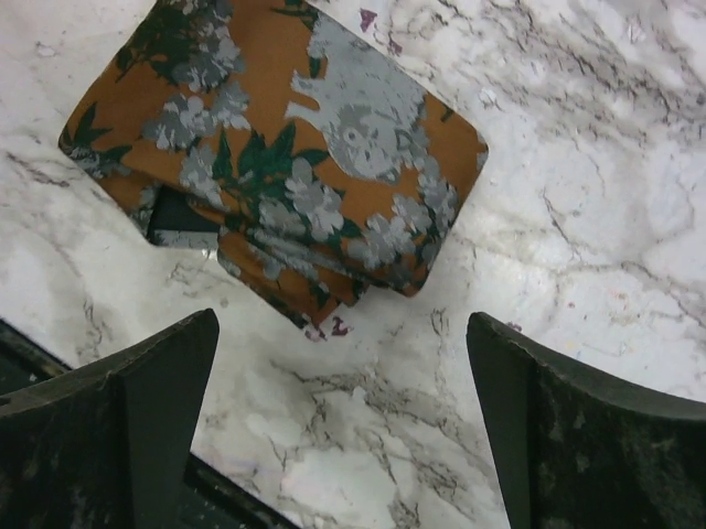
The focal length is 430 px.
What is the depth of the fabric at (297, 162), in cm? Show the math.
Physical size ≈ 12.6 cm
Opposite edges: (118, 52), (438, 249)
Apparent size = √((438 − 118)² + (249 − 52)²) = 376 px
Depth = focal length × physical size / apparent size = 430 × 12.6 / 376 = 14.4 cm
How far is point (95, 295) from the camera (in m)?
0.200
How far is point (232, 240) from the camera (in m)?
0.163
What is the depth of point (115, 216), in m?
0.195
